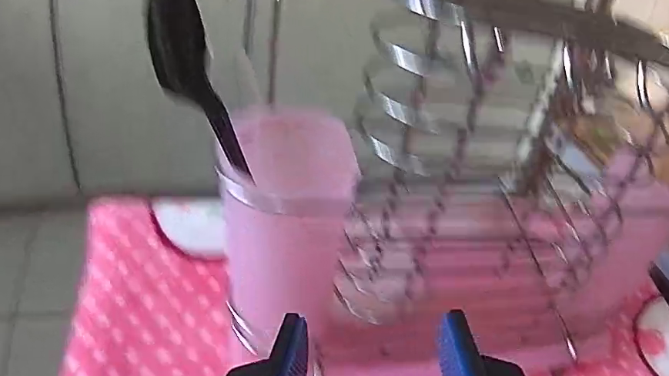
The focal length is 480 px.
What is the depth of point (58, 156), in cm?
88.0
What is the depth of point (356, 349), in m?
0.27
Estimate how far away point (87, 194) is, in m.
0.97
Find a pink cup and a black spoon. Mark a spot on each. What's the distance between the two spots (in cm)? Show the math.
Pink cup: at (285, 217), depth ≈ 18.7 cm
Black spoon: at (173, 19), depth ≈ 14.6 cm
Gap in the image plane ≈ 7.8 cm
Depth gap = 18.7 − 14.6 = 4.1 cm
Distance = √(gap in the image plane² + depth gap²) = √(7.8² + 4.1²) = 8.8 cm
